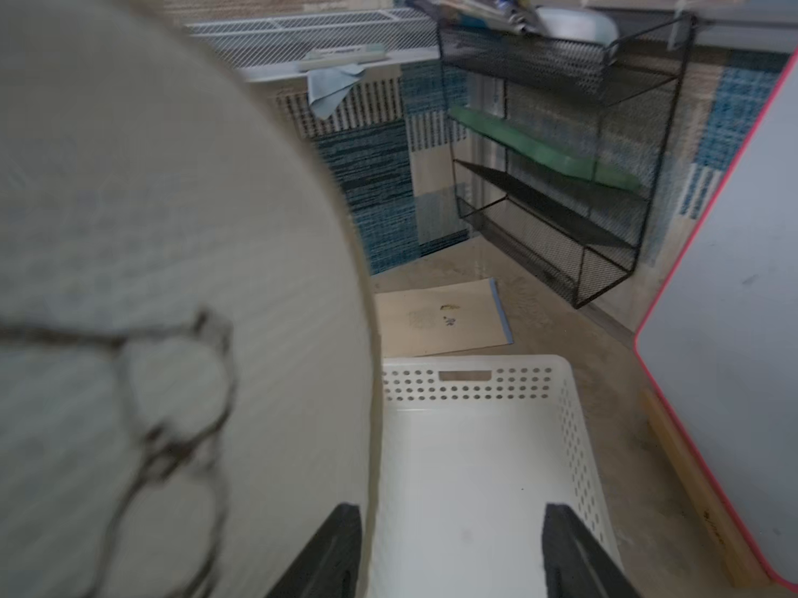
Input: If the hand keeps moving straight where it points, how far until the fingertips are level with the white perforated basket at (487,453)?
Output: 27.7 centimeters
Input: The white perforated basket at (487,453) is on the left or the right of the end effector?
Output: right
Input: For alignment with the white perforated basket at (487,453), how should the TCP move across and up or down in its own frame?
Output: 4.3 centimeters right and 25.4 centimeters down
